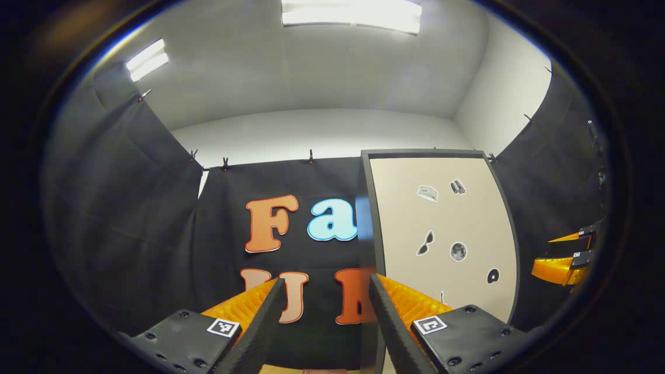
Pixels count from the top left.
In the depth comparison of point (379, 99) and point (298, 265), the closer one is point (298, 265).
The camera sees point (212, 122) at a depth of 215 centimetres.
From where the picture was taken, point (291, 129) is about 209 centimetres away.
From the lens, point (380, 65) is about 156 centimetres away.
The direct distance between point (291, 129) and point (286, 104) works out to 54 centimetres.
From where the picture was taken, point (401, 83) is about 174 centimetres away.
